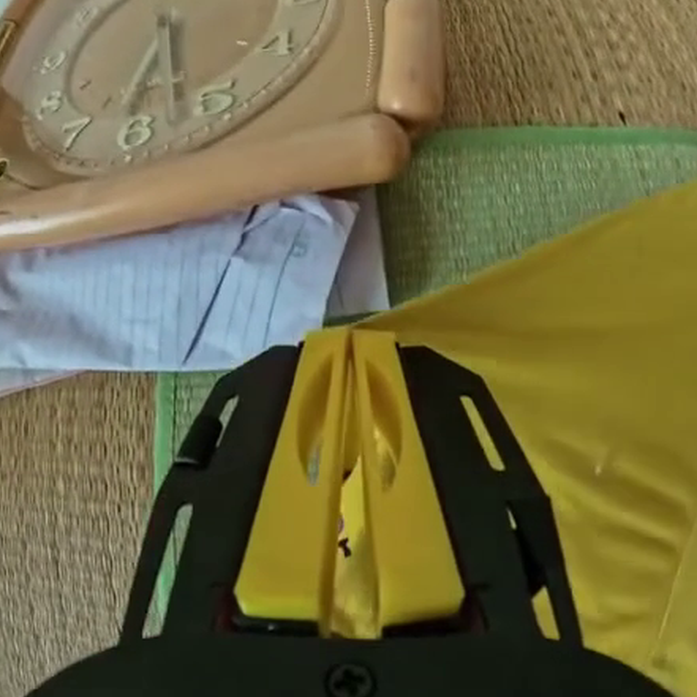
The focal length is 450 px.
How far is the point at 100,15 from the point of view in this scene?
243 mm

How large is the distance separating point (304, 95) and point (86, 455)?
22.1 centimetres

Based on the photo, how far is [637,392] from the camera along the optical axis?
184 mm

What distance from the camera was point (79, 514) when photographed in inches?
8.22

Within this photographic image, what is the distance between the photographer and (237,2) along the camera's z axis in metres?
0.228

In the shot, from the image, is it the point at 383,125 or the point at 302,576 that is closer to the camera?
the point at 302,576

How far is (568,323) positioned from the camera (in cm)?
19.5

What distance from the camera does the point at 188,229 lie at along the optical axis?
0.204 meters

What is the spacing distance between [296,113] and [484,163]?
0.329 ft

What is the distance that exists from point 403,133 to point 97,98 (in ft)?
0.650

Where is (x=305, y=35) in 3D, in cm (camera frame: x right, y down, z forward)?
(-2.4, -17.3, 21.2)

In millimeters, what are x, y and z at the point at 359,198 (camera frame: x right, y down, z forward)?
(5, -73, 209)

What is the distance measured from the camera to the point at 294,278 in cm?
18.6

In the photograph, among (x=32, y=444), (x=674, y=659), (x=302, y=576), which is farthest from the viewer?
(x=32, y=444)

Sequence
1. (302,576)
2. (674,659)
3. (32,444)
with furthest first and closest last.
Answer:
(32,444) → (674,659) → (302,576)

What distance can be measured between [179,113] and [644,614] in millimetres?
347

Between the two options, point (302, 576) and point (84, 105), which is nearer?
point (302, 576)

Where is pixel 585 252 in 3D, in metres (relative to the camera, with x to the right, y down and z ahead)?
(0.118, -0.048, 0.201)

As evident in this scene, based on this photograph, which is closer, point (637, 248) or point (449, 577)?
point (449, 577)

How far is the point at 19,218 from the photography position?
0.587 feet

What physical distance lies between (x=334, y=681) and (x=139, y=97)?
0.922ft

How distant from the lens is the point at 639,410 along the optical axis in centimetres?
18.2

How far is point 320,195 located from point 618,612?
0.243 metres
